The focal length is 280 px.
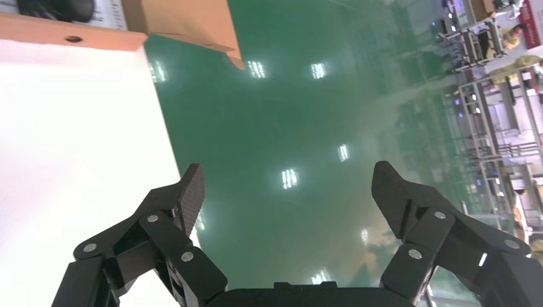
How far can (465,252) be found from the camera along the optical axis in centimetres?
9.7

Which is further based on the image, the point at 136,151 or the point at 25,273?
the point at 136,151

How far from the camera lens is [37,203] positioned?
0.325 m

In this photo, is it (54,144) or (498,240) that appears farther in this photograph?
(54,144)

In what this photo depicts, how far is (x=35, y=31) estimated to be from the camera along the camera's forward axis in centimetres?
32.2

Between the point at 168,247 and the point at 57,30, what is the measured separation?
376mm

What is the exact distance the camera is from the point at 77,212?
0.351m

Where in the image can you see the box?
(182, 22)

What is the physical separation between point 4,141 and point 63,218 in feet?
0.353

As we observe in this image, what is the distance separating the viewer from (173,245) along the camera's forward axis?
8.7 centimetres

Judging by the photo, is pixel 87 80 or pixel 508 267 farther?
pixel 87 80

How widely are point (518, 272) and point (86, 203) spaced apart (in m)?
0.420

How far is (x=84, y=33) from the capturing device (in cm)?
34.9

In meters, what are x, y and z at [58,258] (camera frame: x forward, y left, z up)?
(0.333, 0.259, -0.123)

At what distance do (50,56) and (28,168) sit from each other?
0.148m

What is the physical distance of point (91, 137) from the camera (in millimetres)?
375

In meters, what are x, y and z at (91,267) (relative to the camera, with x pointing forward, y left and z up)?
(0.081, 0.053, -0.032)

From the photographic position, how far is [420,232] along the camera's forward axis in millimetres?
91
